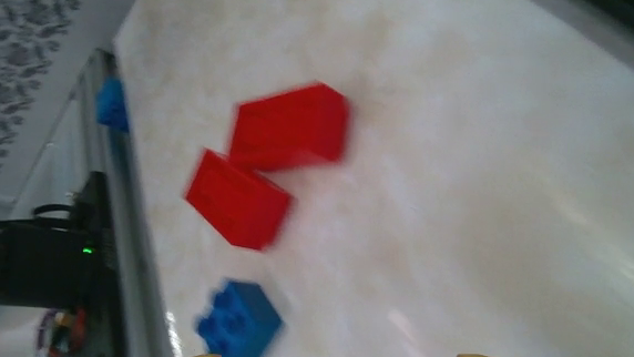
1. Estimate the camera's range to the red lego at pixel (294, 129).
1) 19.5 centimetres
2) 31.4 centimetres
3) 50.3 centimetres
1
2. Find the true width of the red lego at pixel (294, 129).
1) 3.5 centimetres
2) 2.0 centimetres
1
